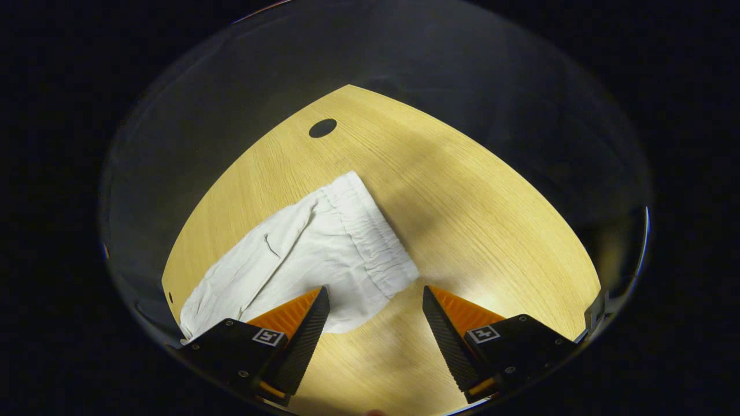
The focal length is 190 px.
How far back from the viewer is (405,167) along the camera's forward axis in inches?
8.89

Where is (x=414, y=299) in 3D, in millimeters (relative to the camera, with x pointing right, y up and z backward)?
(43, -98, -163)

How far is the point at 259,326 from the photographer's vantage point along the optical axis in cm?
7.4

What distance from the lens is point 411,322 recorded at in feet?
0.50

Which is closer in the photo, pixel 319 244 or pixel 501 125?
pixel 319 244

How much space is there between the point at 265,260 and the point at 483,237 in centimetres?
26.6

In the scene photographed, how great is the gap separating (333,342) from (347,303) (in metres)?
0.07

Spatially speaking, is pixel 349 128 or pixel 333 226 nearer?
pixel 333 226

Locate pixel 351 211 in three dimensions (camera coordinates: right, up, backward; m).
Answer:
(-0.022, 0.002, -0.204)

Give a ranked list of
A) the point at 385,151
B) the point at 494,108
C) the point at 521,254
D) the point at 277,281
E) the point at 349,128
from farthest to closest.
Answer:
the point at 494,108 → the point at 349,128 → the point at 385,151 → the point at 277,281 → the point at 521,254

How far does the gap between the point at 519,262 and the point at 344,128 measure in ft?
1.11

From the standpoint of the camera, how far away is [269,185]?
0.895 feet

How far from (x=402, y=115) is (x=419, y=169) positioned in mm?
138

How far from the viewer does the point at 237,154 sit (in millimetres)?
339

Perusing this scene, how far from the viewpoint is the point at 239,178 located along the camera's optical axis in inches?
12.30

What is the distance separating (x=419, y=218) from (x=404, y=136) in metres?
0.14

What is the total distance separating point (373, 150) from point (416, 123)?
91 mm

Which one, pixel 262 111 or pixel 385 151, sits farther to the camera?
pixel 262 111

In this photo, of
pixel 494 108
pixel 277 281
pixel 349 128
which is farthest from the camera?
pixel 494 108

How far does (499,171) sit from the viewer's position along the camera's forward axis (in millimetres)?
194

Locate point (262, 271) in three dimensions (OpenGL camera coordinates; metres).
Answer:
(-0.146, -0.089, -0.205)

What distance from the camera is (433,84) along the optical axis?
1.212 feet

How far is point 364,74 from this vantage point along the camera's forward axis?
356mm
